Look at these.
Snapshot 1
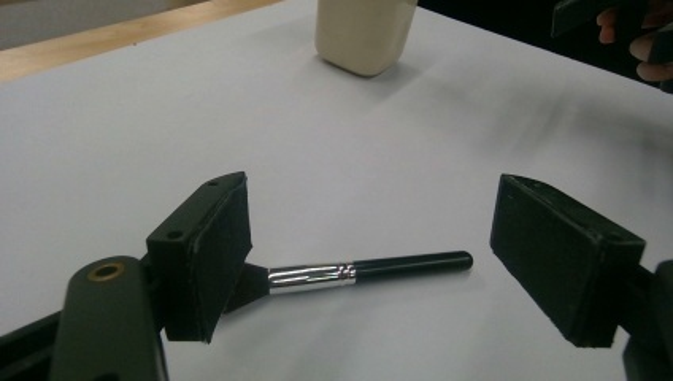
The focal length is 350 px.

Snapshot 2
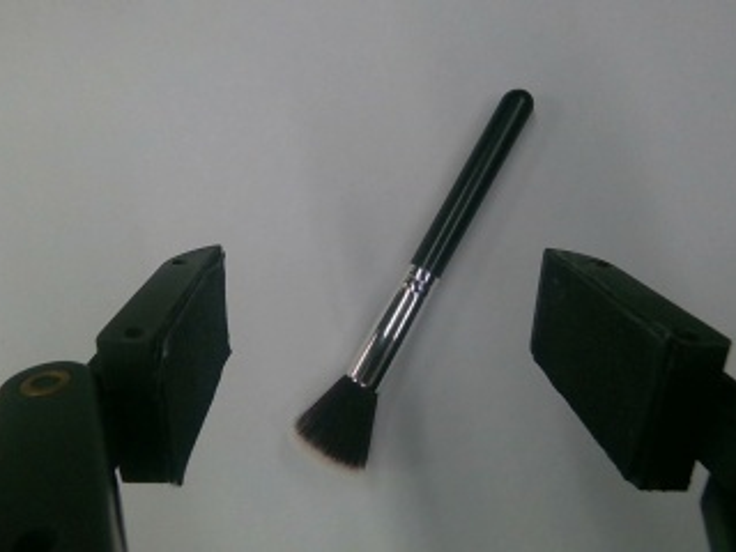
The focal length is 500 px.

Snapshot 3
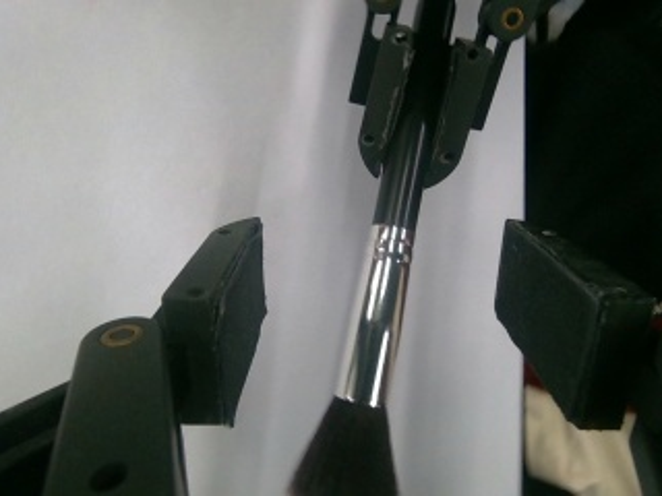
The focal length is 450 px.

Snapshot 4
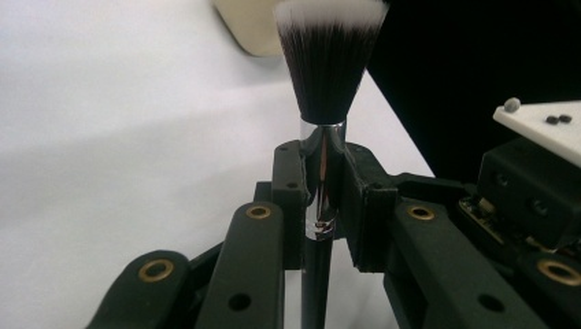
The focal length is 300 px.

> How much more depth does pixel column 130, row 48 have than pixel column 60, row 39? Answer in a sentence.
Seen from the camera, pixel column 130, row 48 lies further off than pixel column 60, row 39 by about 3.0 cm.
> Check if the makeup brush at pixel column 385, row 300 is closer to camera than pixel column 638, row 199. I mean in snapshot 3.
yes
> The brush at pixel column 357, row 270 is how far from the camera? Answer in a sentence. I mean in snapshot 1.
Measured from the camera, the brush at pixel column 357, row 270 is 18.7 cm away.
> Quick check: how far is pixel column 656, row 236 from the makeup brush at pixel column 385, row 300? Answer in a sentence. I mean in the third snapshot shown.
The estimated distance from the makeup brush at pixel column 385, row 300 to pixel column 656, row 236 is 16.3 cm.
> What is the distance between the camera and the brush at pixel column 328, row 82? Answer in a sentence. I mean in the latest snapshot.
The brush at pixel column 328, row 82 lies at roughly 8.4 cm from the camera.
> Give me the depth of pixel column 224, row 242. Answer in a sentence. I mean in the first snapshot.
Pixel column 224, row 242 has a depth from the camera of 8.4 cm.
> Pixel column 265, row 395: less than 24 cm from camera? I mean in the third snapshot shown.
yes
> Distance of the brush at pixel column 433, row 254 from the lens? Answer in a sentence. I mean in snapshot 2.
In camera coordinates, the brush at pixel column 433, row 254 has a depth of 18.0 cm.
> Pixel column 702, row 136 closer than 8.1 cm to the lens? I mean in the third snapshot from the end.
no
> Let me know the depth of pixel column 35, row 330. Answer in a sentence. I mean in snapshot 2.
The camera sees pixel column 35, row 330 at a depth of 19.8 cm.
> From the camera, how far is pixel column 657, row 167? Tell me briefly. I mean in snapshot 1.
Pixel column 657, row 167 is at a depth of 32.0 cm.
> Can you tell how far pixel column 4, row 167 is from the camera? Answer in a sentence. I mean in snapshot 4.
The picture puts pixel column 4, row 167 at a depth of 13.1 cm.
